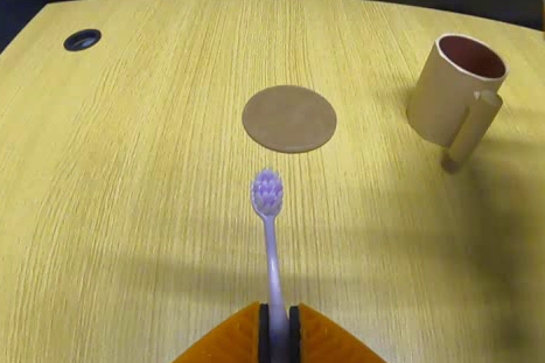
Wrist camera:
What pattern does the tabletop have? Streaky wood grain
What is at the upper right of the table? It is a tan mug with a dark reddish-brown inside.
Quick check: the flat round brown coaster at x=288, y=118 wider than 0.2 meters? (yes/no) No.
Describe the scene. An orange and black gripper holds a light purple toothbrush over a yellowish desk. A flat brown disc lies ahead of the brush, with a tan mug off to the right. There is a round black fitting near the desk's far left corner.
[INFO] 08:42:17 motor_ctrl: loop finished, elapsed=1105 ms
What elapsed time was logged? 1105 ms
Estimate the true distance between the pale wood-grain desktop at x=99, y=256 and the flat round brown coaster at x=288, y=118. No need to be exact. 0.22 meters.
